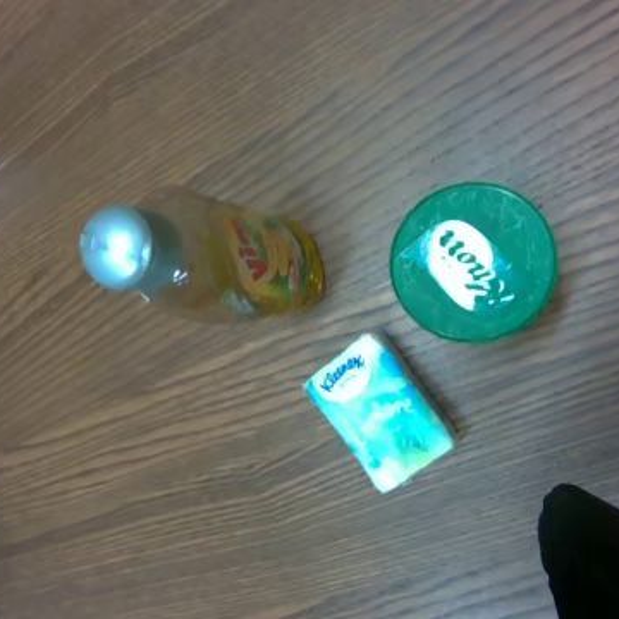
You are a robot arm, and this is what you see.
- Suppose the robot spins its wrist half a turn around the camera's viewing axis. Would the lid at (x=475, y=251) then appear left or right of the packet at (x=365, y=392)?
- left
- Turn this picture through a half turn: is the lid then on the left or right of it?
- left
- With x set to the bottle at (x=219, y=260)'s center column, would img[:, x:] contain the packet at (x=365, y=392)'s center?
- yes
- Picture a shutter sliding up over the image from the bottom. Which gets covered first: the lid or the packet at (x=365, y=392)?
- the packet
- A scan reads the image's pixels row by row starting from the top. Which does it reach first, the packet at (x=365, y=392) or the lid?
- the lid
